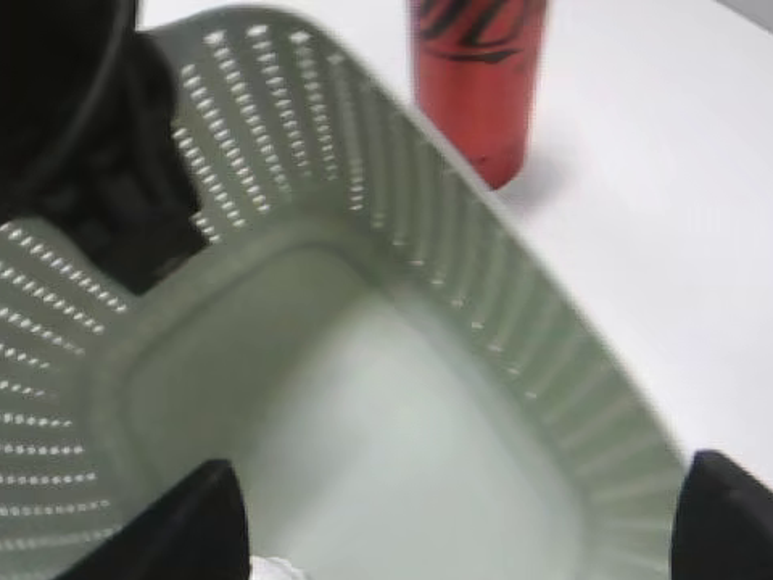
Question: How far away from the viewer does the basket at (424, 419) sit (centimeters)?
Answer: Approx. 31.6 cm

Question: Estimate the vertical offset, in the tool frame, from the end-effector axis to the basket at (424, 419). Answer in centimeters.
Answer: Down by 8.0 cm

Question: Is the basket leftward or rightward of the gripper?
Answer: Left

